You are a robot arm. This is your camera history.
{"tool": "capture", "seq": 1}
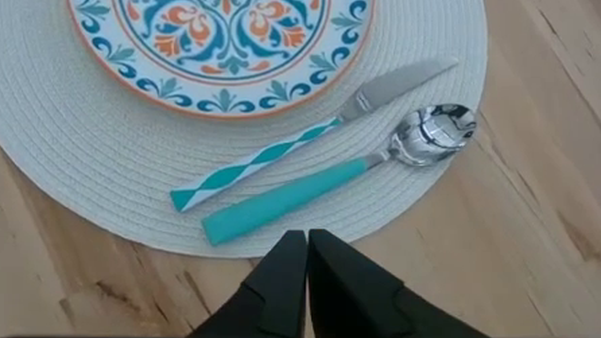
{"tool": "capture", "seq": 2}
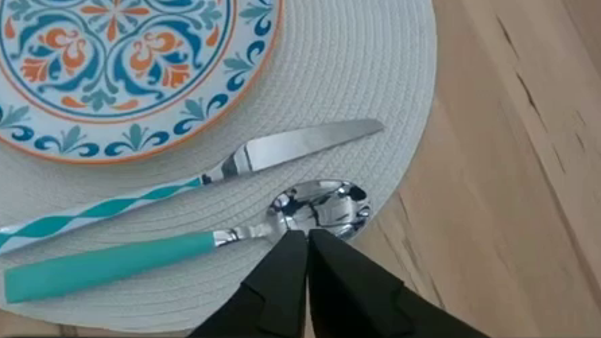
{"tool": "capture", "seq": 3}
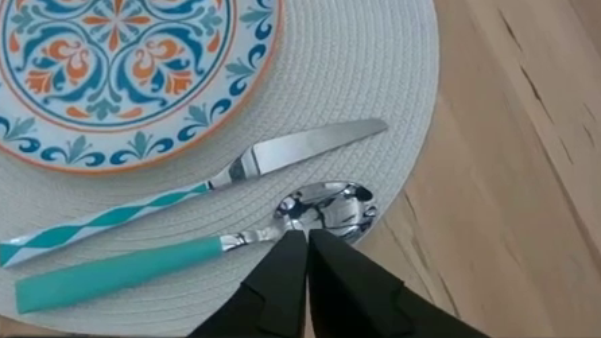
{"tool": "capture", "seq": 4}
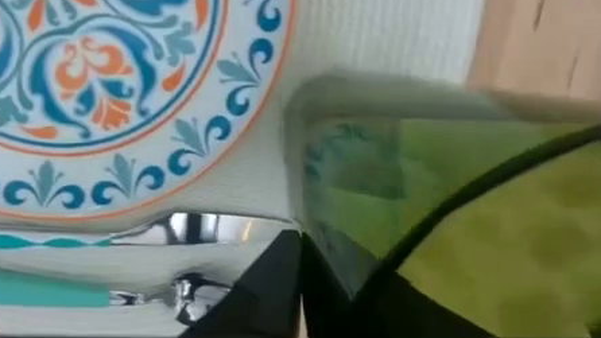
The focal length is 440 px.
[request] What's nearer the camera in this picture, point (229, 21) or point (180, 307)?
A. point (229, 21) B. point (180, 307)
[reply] A.
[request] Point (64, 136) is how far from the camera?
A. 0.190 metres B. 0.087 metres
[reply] A.
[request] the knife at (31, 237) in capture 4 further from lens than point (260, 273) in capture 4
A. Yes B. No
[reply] A.
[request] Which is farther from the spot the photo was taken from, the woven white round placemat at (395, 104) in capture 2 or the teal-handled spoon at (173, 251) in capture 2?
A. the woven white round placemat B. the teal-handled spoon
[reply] A.
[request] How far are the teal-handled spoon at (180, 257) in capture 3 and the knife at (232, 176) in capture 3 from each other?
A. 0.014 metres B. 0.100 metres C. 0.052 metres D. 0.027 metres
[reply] C.
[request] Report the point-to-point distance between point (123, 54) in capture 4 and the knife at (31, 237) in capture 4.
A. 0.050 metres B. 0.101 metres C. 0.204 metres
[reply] B.
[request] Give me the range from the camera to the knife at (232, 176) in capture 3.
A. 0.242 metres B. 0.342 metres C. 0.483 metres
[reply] A.
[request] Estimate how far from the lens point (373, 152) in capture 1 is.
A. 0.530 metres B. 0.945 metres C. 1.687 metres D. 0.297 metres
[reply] D.
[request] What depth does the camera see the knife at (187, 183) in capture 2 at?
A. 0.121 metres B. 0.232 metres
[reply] B.
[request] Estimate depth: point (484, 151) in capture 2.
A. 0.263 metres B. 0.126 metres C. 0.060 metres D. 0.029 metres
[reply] A.
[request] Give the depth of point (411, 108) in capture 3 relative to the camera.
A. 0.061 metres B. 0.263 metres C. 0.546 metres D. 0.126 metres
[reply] B.
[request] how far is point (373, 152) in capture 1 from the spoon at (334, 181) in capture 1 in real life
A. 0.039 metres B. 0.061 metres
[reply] A.
